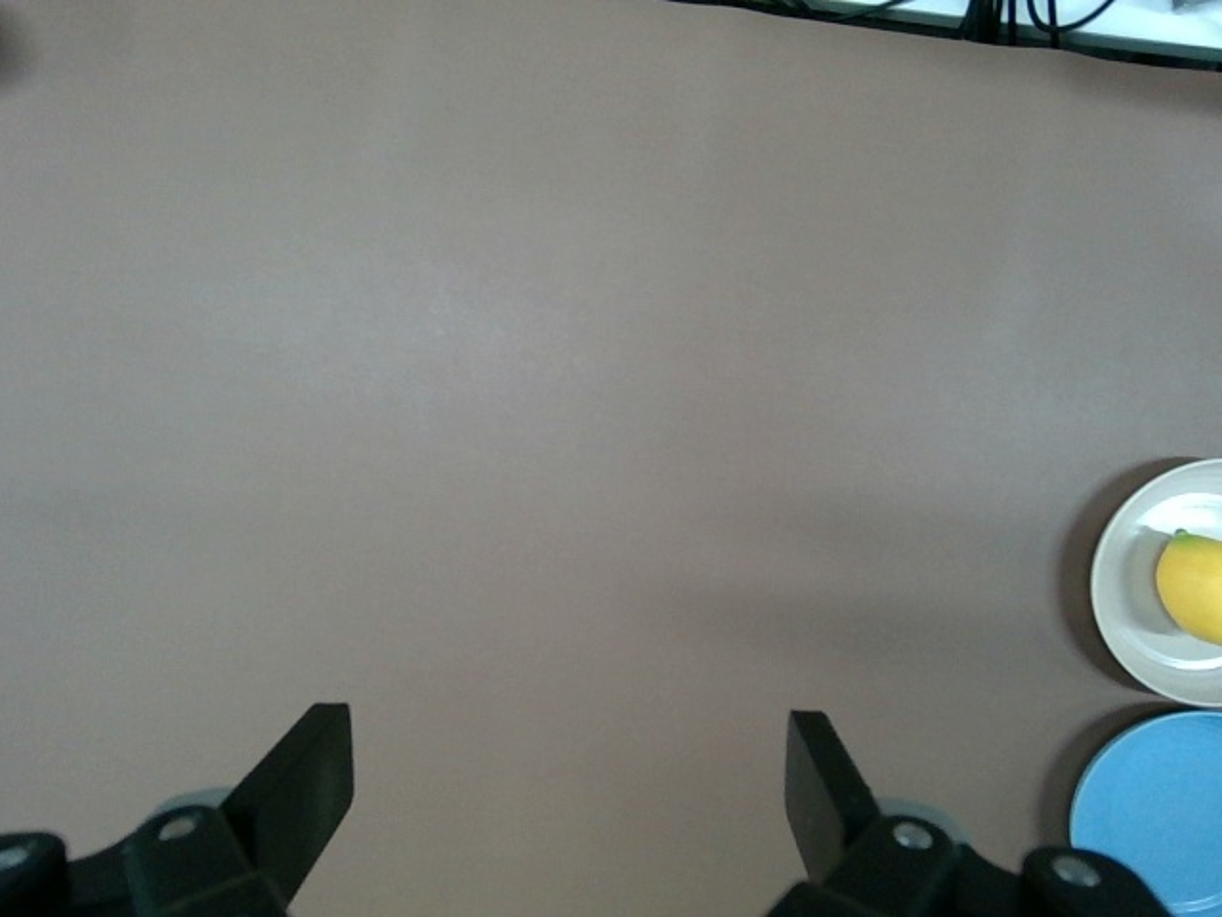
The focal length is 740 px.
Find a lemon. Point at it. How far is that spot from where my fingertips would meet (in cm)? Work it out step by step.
Where the fingertips would meet: pixel (570, 746), depth ~ 16.4 cm
Lemon: pixel (1190, 564), depth ~ 55.3 cm
Ahead = object depth - fingertip depth = 55.3 - 16.4 = 38.9 cm
Right of the fingertips ~ 44.3 cm
Down from the fingertips ~ 1.2 cm
Straight-line distance = sqrt(ahead**2 + right**2 + down**2) = sqrt(38.9**2 + 44.3**2 + 1.2**2) = 59.0 cm
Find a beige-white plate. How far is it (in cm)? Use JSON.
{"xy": [1169, 660], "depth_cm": 59.5}
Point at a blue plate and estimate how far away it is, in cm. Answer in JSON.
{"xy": [1148, 801], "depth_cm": 60.7}
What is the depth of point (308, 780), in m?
0.128
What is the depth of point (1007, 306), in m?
0.597
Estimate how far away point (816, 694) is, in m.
0.618
